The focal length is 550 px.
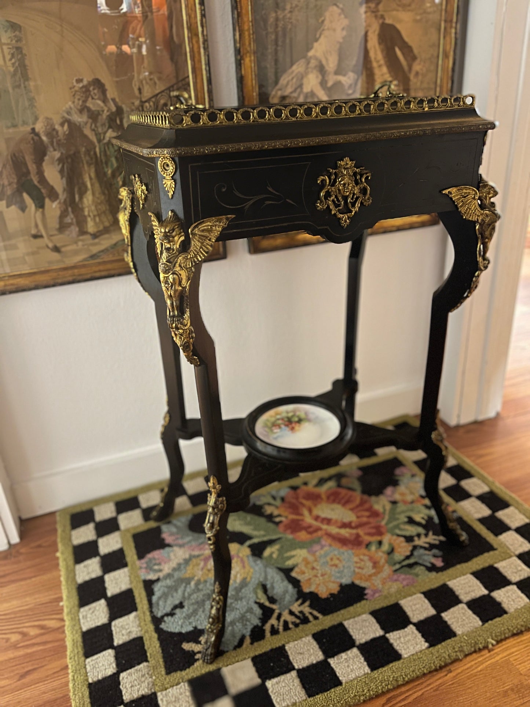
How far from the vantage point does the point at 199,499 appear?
6.48ft

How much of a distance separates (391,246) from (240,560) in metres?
1.24

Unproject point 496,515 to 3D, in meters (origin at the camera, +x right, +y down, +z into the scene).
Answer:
(0.78, 0.54, 1.84)

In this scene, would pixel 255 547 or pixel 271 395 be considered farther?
pixel 271 395

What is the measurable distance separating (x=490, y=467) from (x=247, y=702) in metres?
1.27

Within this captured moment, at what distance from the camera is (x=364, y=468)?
6.89 ft

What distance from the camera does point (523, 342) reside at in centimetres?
303

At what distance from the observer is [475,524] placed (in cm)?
180

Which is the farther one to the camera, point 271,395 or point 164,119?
point 271,395

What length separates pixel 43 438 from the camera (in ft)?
6.13

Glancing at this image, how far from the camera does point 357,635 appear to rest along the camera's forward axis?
1446 millimetres

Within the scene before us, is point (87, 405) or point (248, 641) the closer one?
point (248, 641)

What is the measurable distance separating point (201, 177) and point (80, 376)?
1016 millimetres

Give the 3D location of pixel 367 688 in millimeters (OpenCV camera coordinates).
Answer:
(247, 807, 1318)

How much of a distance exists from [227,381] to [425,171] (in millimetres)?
1055

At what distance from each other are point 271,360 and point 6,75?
1.21 metres

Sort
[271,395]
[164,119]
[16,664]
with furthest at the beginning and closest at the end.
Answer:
[271,395], [16,664], [164,119]

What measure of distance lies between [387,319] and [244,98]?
100 cm

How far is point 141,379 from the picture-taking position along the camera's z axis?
1929 millimetres

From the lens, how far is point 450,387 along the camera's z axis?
2.30 meters

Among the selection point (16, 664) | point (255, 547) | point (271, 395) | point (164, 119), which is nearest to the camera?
point (164, 119)

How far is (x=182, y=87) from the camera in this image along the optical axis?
159cm

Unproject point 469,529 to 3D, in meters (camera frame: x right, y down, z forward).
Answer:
(0.67, 0.57, 1.79)
